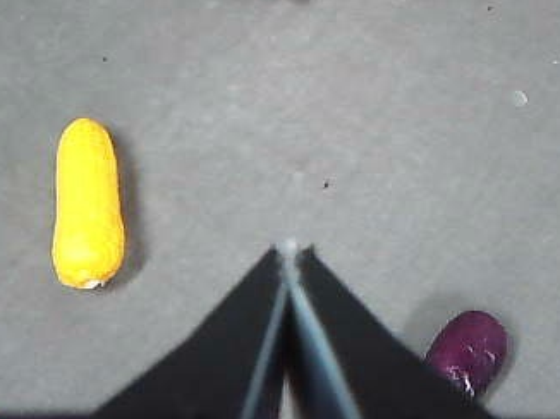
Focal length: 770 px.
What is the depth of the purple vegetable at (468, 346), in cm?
45.3
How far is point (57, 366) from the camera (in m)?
0.49
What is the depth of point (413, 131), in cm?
61.3
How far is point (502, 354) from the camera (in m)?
0.48
